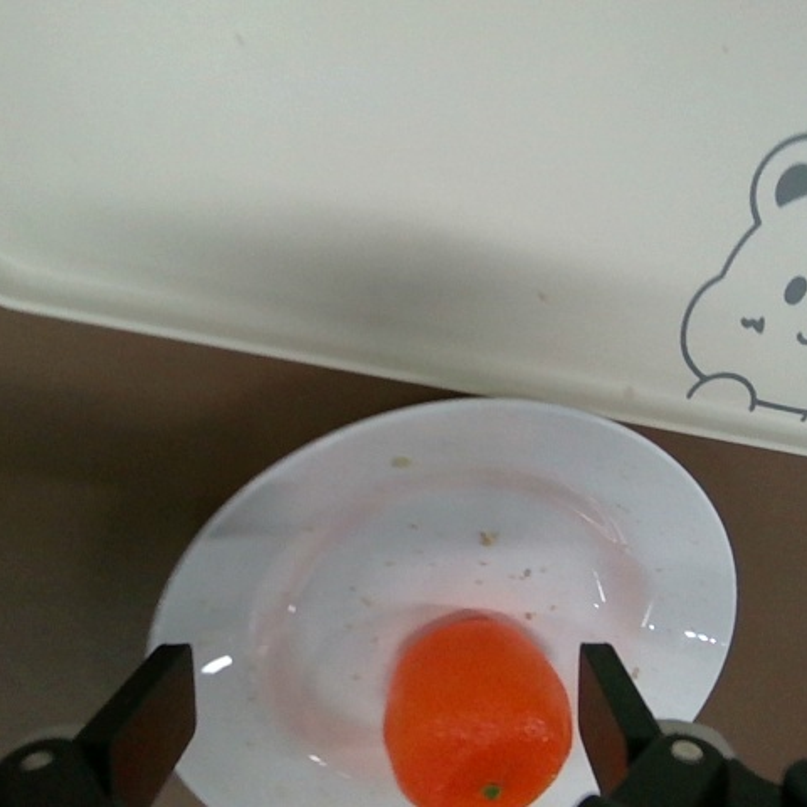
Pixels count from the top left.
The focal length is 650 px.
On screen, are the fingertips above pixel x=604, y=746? yes
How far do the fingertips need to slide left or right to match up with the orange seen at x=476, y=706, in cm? 2.6 right
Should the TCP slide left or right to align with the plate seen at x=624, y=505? right
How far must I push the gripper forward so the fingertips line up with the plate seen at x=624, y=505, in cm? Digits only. 7.5
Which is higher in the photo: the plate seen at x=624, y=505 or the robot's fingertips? the plate seen at x=624, y=505
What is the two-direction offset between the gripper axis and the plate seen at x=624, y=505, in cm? 8.1 right and 2.1 up
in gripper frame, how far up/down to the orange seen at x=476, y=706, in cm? 4.3 down
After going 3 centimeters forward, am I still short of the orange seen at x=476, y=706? yes
